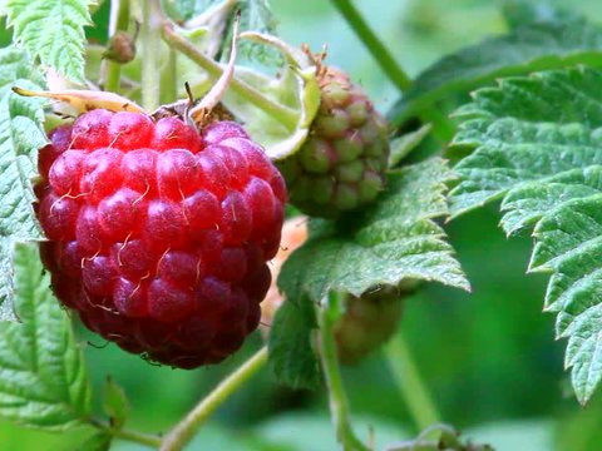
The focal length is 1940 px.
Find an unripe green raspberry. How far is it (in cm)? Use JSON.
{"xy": [339, 152], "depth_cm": 17.6}
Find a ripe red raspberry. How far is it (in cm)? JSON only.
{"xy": [159, 232], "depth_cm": 15.7}
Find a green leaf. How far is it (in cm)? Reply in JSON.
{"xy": [35, 357], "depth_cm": 20.5}
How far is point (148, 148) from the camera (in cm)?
16.0
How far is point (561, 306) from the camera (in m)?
0.16
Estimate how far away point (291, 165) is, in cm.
17.7
